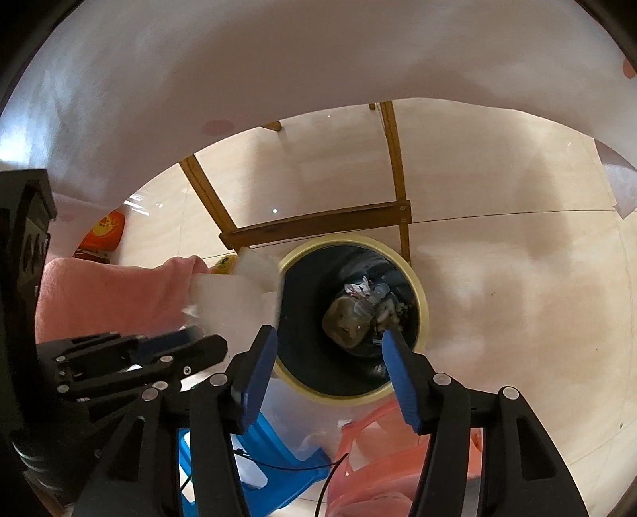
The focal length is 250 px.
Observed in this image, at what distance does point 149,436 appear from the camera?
1.73 inches
